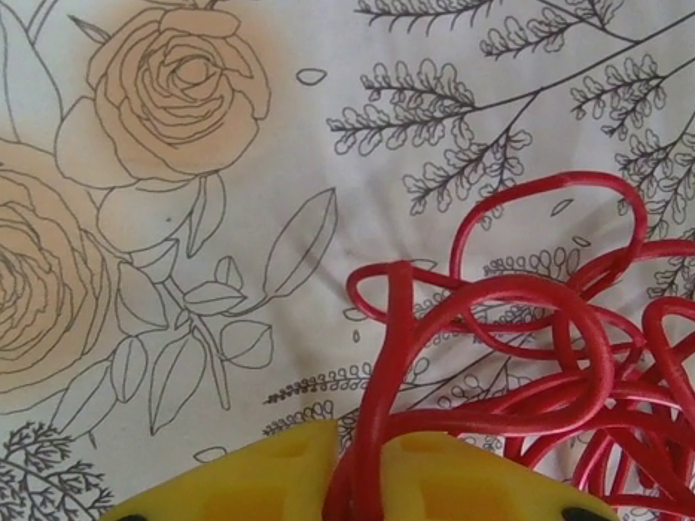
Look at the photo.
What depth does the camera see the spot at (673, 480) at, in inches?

4.3 inches

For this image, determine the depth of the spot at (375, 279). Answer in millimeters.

100 millimeters

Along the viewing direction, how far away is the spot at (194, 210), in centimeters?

9.2 centimeters

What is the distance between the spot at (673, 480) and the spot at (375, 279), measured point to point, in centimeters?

6.7 centimeters

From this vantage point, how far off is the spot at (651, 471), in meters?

0.109 meters

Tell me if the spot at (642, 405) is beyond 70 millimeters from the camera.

Yes

